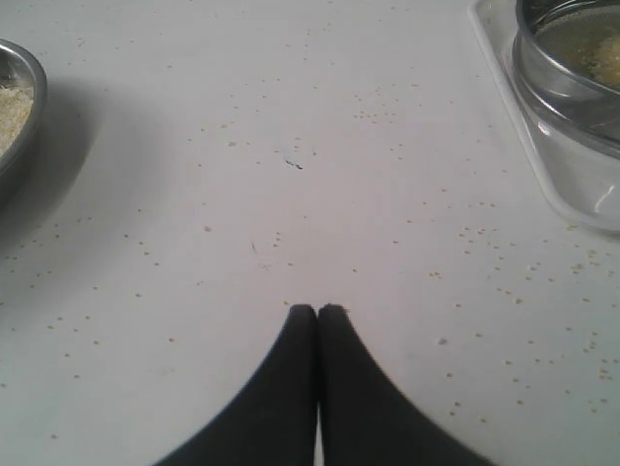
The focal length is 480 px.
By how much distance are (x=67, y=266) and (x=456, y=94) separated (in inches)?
11.25

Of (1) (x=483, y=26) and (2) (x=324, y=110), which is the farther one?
(1) (x=483, y=26)

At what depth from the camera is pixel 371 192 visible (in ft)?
0.994

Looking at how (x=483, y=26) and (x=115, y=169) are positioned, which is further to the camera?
(x=483, y=26)

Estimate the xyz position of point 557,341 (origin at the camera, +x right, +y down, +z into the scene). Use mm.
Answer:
(118, 51, 236)

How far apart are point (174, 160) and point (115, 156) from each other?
43 mm

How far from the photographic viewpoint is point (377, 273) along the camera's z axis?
26.5cm

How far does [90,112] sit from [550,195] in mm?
326

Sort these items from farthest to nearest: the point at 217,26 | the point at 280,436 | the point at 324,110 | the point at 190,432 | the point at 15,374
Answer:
the point at 217,26 > the point at 324,110 > the point at 15,374 > the point at 190,432 > the point at 280,436

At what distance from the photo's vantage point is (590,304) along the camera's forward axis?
0.247 metres

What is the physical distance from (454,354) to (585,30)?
306mm

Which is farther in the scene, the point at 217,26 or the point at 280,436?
the point at 217,26

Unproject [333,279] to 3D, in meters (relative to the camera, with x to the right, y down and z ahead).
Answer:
(0.013, 0.025, 0.265)

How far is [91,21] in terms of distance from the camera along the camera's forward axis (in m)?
0.452

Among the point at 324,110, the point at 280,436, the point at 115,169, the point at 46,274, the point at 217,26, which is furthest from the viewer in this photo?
the point at 217,26

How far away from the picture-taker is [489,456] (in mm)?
207

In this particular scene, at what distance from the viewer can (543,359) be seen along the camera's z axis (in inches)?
9.09

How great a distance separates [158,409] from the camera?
228 mm

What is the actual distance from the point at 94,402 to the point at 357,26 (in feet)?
1.158

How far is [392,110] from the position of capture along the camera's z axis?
35.1 cm

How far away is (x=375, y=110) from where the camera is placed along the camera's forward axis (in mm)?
352

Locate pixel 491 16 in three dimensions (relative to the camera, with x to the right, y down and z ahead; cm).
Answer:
(15.6, -18.6, 41.3)

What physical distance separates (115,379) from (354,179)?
176 mm
